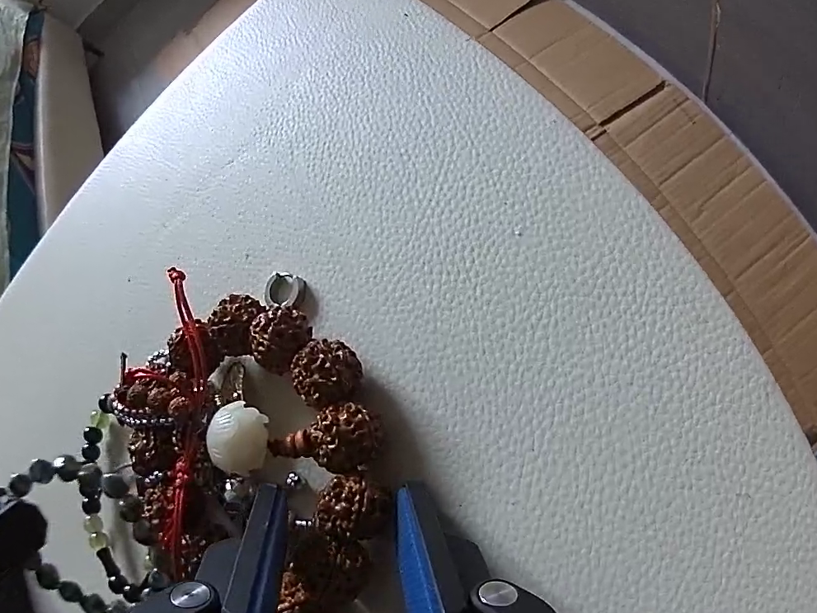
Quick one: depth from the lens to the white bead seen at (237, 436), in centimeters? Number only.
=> 12
